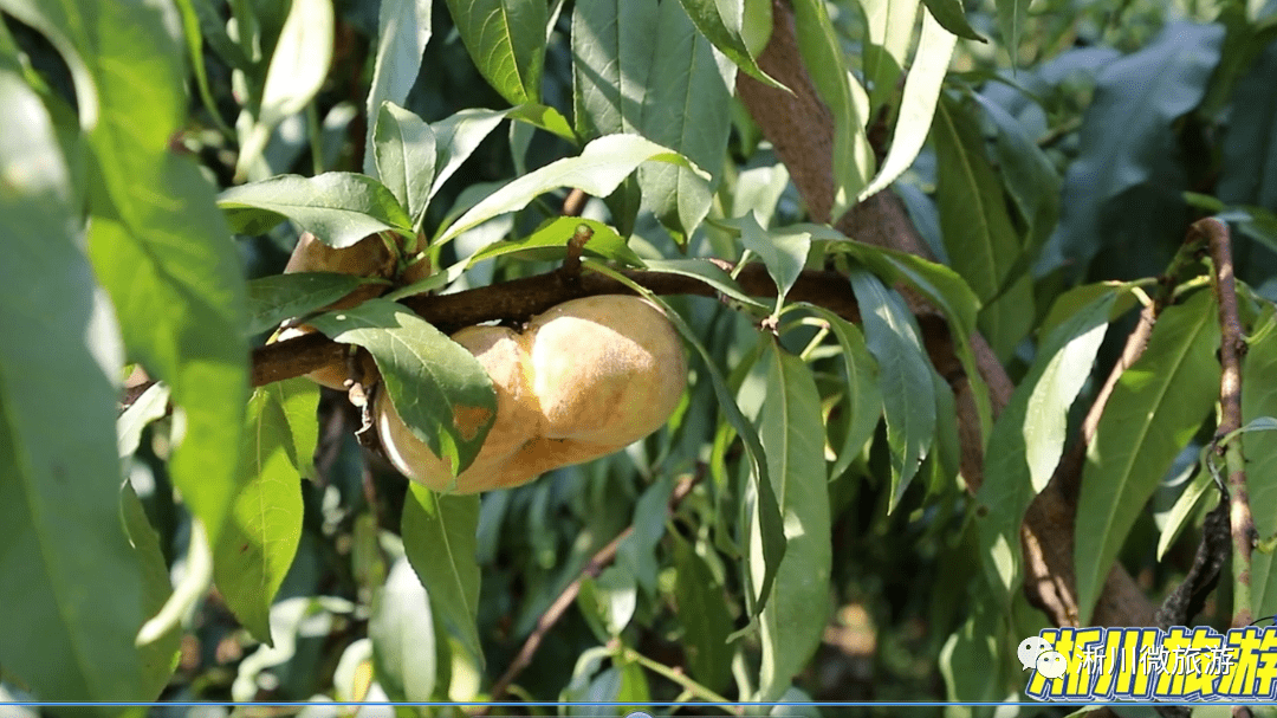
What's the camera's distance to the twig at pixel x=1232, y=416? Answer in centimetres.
About 58.6 cm from the camera.
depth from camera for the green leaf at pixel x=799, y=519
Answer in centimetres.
I'd say 60.9 cm.
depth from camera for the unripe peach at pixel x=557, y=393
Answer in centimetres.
It's 54.3 cm away.
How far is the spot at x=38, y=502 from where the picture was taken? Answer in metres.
The depth is 0.382 m.
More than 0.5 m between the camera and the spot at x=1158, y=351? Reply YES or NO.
YES.
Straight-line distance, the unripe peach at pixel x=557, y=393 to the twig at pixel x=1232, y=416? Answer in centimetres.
They're about 21.2 cm apart.
